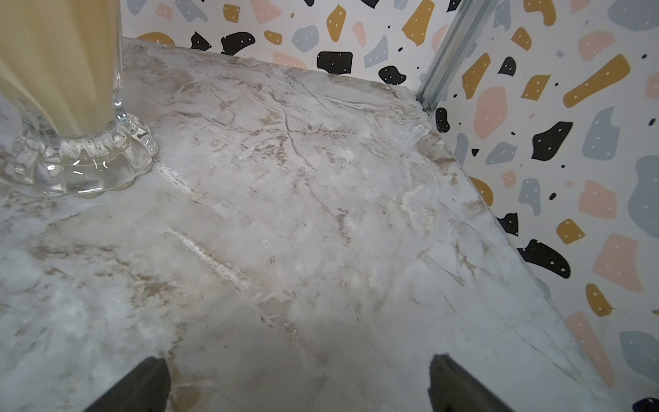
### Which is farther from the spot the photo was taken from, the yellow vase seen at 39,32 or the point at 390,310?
The point at 390,310, it's more distant.

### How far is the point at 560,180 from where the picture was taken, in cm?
Approximately 31.9cm.

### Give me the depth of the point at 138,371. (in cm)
The point at 138,371 sits about 7.6cm away.

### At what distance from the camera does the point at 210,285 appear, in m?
Depth: 0.166m.

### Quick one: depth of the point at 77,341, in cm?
Close to 12.6cm.

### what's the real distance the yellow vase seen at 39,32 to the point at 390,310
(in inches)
9.5in

